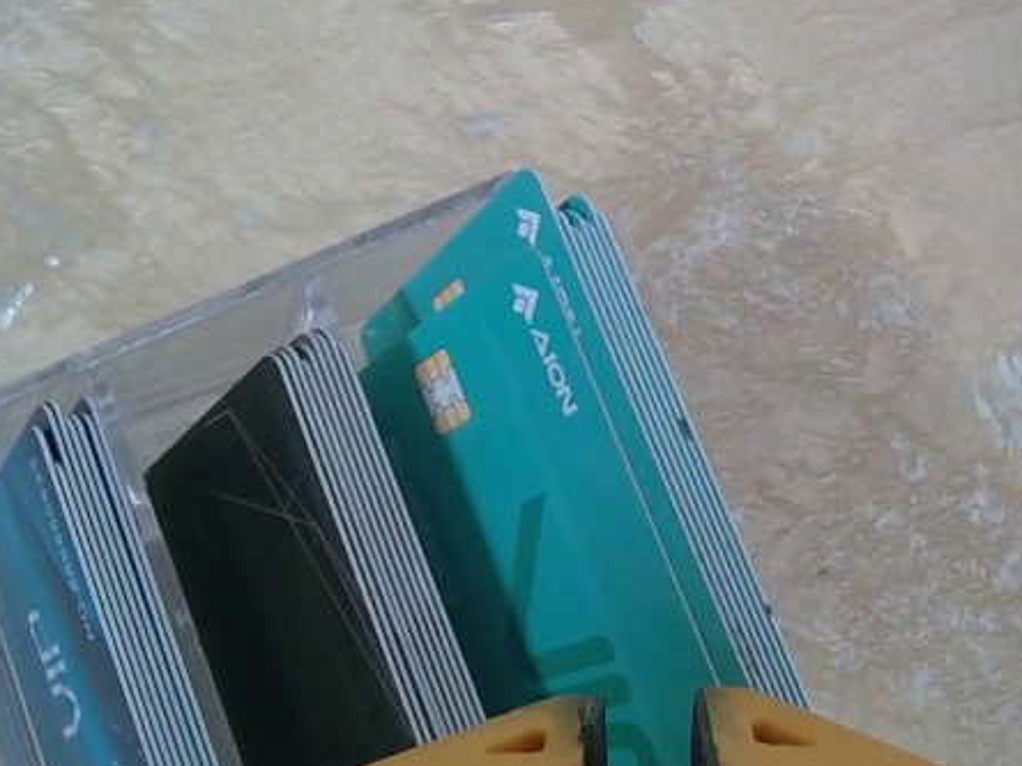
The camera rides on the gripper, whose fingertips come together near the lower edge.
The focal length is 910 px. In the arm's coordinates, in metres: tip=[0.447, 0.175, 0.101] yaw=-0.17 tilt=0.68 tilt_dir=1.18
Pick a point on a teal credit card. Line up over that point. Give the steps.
Teal credit card: at (562, 594)
Spot straight below the gripper: (625, 707)
Gap right in the image ≈ -0.007 m
Gap up in the image ≈ 0.014 m
Image right, in the arm's axes = (cos(yaw), sin(yaw)) = (cos(-0.17), sin(-0.17)) = (0.986, -0.169)
Image up, in the arm's axes = (-sin(yaw), cos(yaw)) = (0.169, 0.986)
Move = gap right · image right + gap up · image up = -0.007 · (0.986, -0.169) + 0.014 · (0.169, 0.986) = (-0.005, 0.015) m
Target = tip + move = (0.447, 0.175) + (-0.005, 0.015) = (0.442, 0.190) m
Distance to move = √((-0.005)² + 0.015²) = 0.016 m
Lined up already (within 0.02 m)? 0.016 < 0.02, so yes
